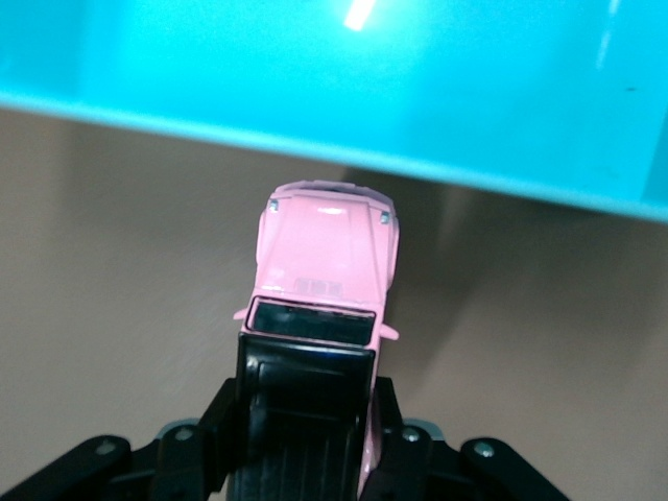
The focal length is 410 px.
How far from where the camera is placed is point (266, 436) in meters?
0.129

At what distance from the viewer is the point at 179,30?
0.212 m

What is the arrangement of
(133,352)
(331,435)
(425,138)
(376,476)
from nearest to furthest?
(376,476)
(331,435)
(425,138)
(133,352)

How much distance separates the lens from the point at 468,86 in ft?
0.658

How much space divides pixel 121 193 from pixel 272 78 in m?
0.107

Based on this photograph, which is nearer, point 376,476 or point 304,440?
point 376,476

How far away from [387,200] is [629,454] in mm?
199

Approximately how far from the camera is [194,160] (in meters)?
0.221

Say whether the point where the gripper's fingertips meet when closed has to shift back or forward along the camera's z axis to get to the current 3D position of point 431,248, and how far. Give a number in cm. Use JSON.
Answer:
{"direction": "forward", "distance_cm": 5.0}

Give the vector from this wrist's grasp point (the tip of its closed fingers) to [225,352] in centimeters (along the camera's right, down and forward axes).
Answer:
(-5.3, -0.2, 6.8)

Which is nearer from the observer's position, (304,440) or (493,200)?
(304,440)

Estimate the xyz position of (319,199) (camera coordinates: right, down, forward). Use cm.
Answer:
(-0.6, -1.9, 14.5)

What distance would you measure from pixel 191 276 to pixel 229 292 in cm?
2.4

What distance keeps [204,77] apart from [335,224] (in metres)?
0.129

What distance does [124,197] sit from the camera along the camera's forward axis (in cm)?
22.8

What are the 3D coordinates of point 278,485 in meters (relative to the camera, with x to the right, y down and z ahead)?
(-0.019, 0.078, 0.133)

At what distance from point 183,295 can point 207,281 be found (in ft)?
0.056

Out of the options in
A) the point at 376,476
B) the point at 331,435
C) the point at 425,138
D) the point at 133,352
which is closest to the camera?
the point at 376,476

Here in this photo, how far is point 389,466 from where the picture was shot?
98mm

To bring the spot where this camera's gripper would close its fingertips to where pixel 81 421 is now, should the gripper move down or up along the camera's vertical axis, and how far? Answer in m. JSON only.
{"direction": "down", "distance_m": 0.044}

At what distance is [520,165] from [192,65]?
178 millimetres

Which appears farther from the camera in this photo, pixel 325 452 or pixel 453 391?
pixel 453 391

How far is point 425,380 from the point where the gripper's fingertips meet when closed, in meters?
0.084

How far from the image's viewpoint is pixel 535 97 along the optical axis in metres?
0.198

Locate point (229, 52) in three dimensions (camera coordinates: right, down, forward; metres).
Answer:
(-0.056, -0.105, 0.211)

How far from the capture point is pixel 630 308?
20.6cm

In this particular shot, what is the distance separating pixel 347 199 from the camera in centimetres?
14.6
